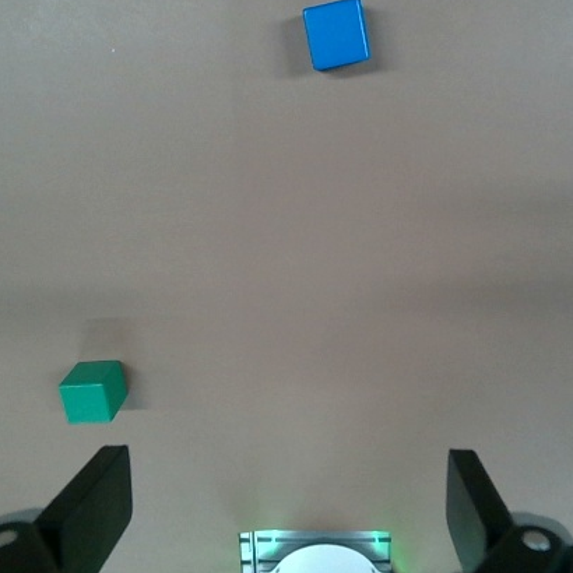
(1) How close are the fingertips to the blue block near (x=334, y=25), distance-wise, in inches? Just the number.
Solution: 15.3
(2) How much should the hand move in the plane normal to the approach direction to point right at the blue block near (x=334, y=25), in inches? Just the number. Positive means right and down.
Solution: 0.7, -8.9
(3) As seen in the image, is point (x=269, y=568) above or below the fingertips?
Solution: below
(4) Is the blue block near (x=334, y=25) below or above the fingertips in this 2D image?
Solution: above
